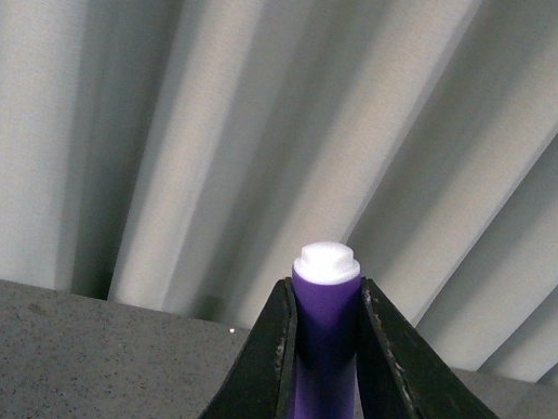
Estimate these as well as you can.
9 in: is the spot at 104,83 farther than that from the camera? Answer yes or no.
Yes
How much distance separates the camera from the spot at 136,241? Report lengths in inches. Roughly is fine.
Approx. 16 in
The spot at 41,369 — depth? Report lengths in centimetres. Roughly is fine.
Approx. 32 cm
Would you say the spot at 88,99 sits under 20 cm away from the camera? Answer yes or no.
No
